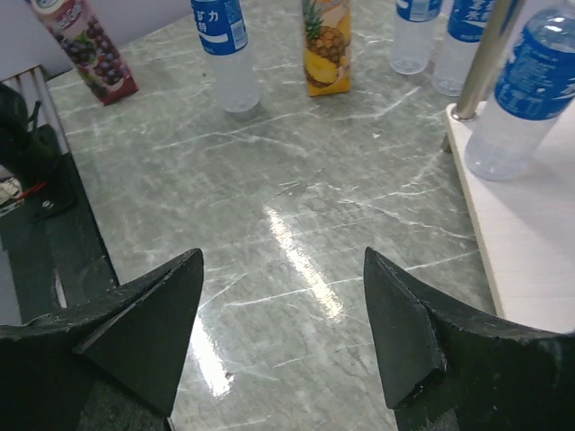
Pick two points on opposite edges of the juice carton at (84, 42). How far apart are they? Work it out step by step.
Real size ~ 6.7 cm
Edge pixels: (68, 55), (102, 29)
Size in the image = sqrt((102 - 68)**2 + (55 - 29)**2) = 43 px
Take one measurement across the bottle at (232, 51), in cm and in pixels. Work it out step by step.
Real size ~ 5.8 cm
Edge pixels: (208, 58), (248, 48)
Size in the image = sqrt((248 - 208)**2 + (58 - 48)**2) = 41 px
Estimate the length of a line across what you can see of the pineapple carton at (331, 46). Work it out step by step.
Real size ~ 6.7 cm
Edge pixels: (304, 48), (350, 46)
Size in the image = sqrt((350 - 304)**2 + (48 - 46)**2) = 46 px
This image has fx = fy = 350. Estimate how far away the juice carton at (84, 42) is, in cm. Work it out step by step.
Depth = focal length * real size / size in the image = 350 * 6.7 / 43 = 54.5 cm
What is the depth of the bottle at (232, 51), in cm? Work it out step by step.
Depth = focal length * real size / size in the image = 350 * 5.8 / 41 = 49.5 cm
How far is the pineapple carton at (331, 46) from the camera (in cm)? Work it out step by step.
Depth = focal length * real size / size in the image = 350 * 6.7 / 46 = 51.0 cm
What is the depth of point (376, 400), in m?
0.360
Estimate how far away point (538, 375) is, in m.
0.045
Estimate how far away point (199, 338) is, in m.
0.412
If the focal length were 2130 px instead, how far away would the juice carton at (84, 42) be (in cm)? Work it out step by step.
Depth = focal length * real size / size in the image = 2130 * 6.7 / 43 = 331.9 cm
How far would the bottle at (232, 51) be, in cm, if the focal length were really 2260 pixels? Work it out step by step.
Depth = focal length * real size / size in the image = 2260 * 5.8 / 41 = 319.7 cm
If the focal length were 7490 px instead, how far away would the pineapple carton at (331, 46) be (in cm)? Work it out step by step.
Depth = focal length * real size / size in the image = 7490 * 6.7 / 46 = 1090.9 cm
